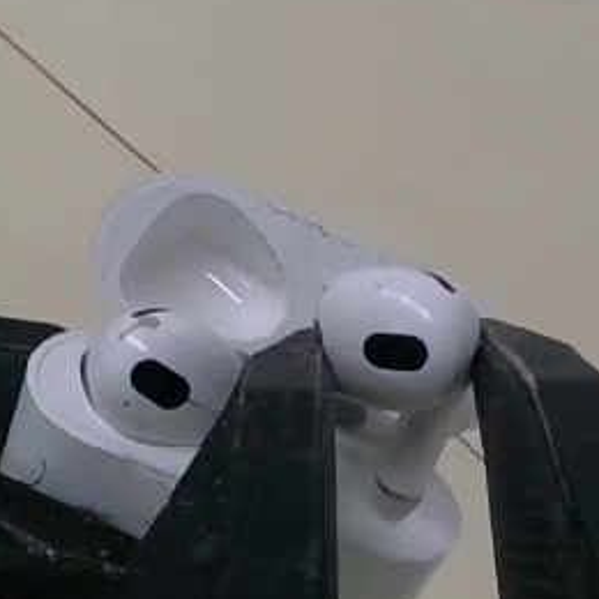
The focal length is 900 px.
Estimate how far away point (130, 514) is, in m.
0.100
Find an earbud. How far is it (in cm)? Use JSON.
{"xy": [162, 376], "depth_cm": 10.1}
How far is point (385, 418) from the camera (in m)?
0.100
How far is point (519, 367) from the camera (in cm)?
8.2
